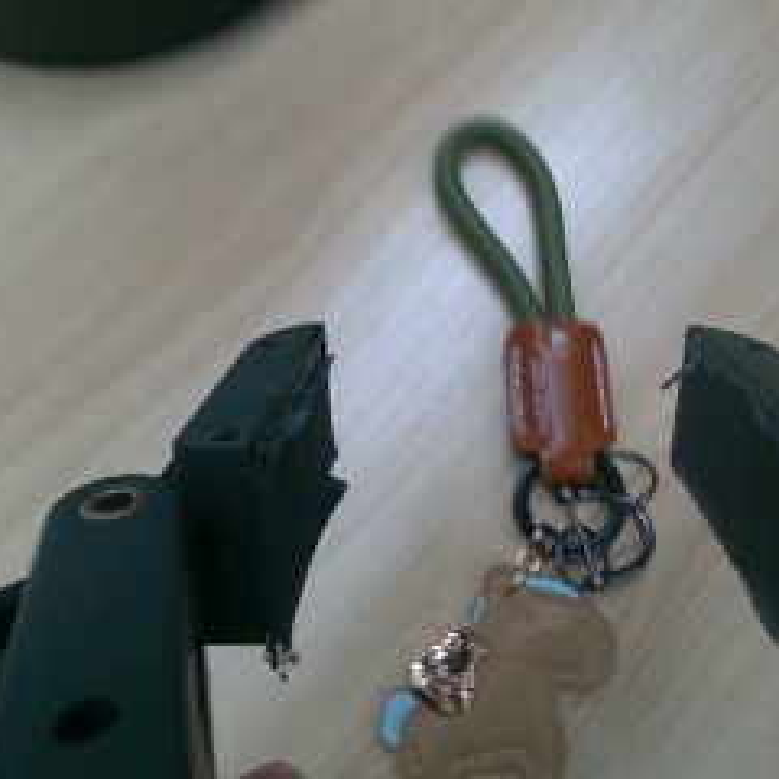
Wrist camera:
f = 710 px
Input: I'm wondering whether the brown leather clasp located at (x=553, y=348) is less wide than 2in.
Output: yep
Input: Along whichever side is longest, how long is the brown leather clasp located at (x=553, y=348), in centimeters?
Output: 4cm or so.
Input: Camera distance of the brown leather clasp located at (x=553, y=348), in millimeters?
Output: That's 176mm.
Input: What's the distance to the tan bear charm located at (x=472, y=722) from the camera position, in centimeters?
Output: It's 16cm away.
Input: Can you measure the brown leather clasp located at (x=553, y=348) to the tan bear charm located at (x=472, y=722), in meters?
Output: Roughly 0.09m.
